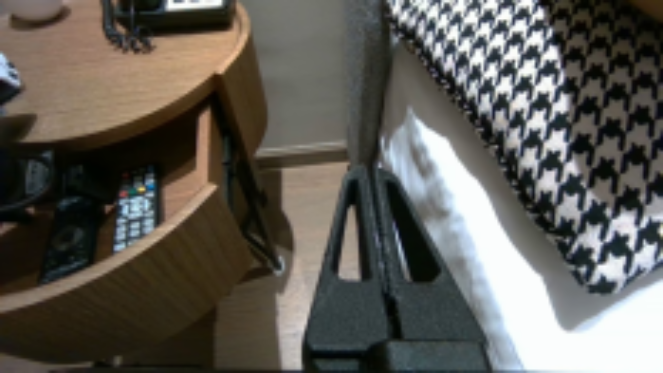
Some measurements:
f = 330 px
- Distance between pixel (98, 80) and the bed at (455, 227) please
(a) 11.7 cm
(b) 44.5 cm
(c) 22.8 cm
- b
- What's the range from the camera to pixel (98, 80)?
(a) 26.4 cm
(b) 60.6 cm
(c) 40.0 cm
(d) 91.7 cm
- c
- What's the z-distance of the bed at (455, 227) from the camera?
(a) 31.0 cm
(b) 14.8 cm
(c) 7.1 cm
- a
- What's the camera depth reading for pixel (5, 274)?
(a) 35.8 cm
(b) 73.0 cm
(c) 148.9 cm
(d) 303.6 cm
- a
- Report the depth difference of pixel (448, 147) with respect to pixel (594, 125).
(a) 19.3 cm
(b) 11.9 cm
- b
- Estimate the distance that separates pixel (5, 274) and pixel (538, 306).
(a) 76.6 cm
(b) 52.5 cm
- b
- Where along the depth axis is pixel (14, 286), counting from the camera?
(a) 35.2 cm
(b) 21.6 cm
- a
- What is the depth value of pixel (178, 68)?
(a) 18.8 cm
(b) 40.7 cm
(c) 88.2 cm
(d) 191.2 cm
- b
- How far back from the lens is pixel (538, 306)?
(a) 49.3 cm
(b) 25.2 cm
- b
